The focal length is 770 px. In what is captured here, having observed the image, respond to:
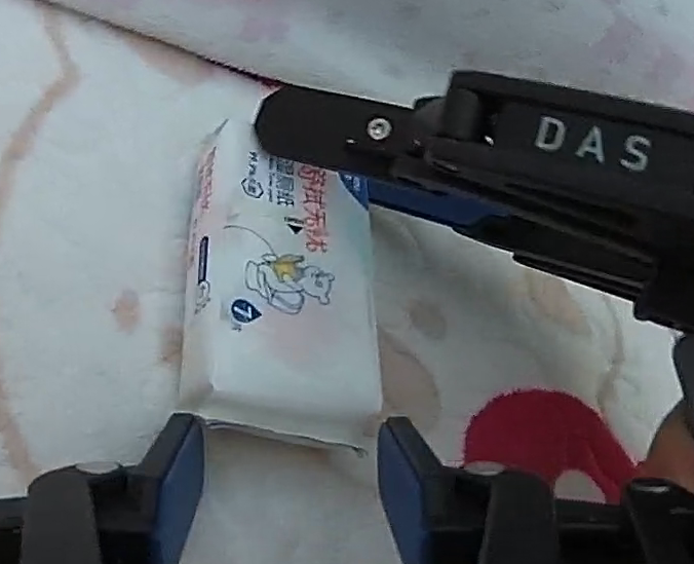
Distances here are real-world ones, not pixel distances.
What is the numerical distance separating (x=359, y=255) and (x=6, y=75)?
0.10m

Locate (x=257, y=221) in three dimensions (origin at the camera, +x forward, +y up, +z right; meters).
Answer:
(0.180, 0.014, -0.021)

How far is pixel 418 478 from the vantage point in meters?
0.11

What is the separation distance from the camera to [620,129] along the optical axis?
0.411 feet

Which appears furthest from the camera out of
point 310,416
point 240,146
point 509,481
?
point 240,146

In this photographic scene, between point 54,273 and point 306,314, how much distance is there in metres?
0.06

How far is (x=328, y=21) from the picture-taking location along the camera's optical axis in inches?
8.90

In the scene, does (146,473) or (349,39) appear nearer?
(146,473)

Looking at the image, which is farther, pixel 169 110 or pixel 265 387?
pixel 169 110

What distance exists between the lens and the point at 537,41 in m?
0.25

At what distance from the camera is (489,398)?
226 mm

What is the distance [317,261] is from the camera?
0.18 m

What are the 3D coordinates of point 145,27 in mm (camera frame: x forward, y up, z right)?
(205, 73, -57)

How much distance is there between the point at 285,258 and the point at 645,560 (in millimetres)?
117

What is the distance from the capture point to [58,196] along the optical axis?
0.554 feet

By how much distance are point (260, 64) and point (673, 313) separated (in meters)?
0.14

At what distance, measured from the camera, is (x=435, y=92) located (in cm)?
25.3
